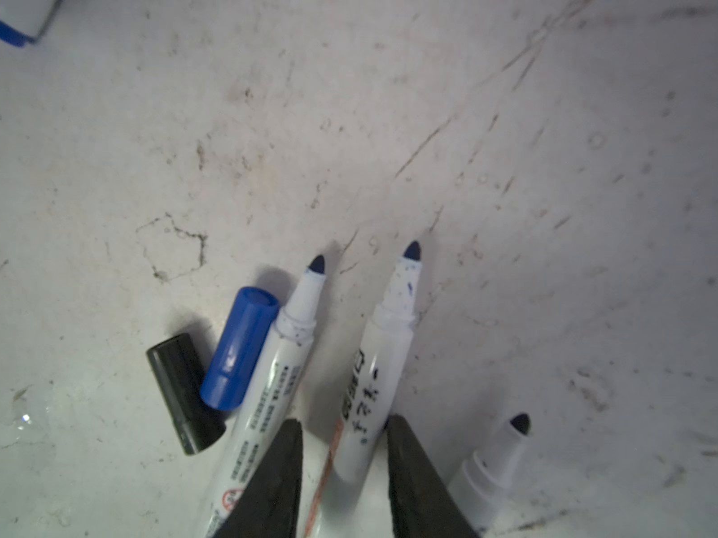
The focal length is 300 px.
Prompt: From where this photo was taken, how far away is pixel (404, 136), in metres?
Response: 0.086 metres

Prompt: From where this photo was taken, how far away is pixel (653, 16), in metres?
Response: 0.078 metres

Prompt: From where this photo was taken, how far away is pixel (335, 466), in metres?
Response: 0.095 metres

Prompt: From where this photo was taken, how far away is pixel (288, 32), in metres?
Response: 0.083 metres

Prompt: From where this photo was taken, how far away is pixel (584, 416), in metres?
Response: 0.096 metres

Prompt: From where this photo was taken, how far away is pixel (673, 220), in metres?
Response: 0.085 metres

Prompt: From where this photo was taken, how far away is pixel (173, 309), in metres?
Response: 0.100 metres

Prompt: how far away is pixel (584, 416) from pixel (673, 220)
Give it in metres.
Response: 0.057 metres

